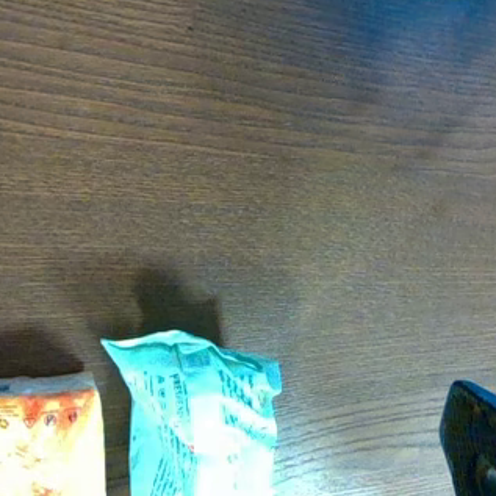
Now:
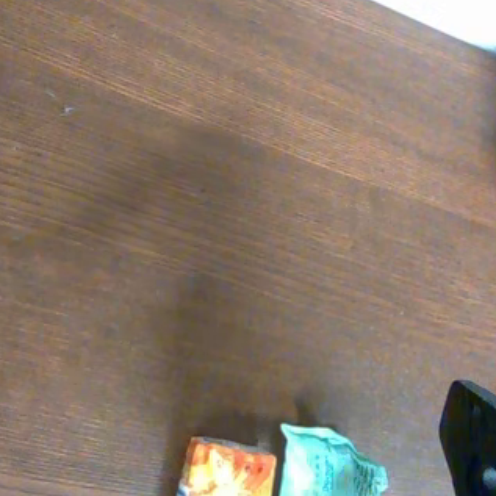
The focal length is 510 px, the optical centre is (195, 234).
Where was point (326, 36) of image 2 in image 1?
out of view
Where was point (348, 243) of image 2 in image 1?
[183, 20]
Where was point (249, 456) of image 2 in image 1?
[51, 401]
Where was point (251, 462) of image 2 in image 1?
[54, 410]
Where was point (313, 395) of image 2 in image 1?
[161, 274]
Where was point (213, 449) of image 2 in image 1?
out of view
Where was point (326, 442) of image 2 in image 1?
[175, 350]
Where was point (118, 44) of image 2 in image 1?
out of view
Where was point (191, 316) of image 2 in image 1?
out of view
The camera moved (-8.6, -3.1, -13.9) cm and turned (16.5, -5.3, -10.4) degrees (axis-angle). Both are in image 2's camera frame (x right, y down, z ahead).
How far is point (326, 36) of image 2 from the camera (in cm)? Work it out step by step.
Match in image 1: out of view, so can't triangulate
Estimated depth ≈ 39.1 cm
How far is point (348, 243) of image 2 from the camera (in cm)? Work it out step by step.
Match in image 1: (183, 20)
Lens distortion: small
Corrected for the turn = (183, 20) rotated by (-16.5, 5.3, 10.4) degrees = (253, 182)
Parallax in x = 253 - 348 = -95 px
Pixels from centre = 253 - 195 = 58 px
Depth = (focal length * move right - pixels from centre * move ahead) / parallax = (510 * (-8.6) - 58 * (-13.9)) / (-95) = (-4386 - (-806.2)) / (-95) = -3579.8 / (-95) = 37.7 cm
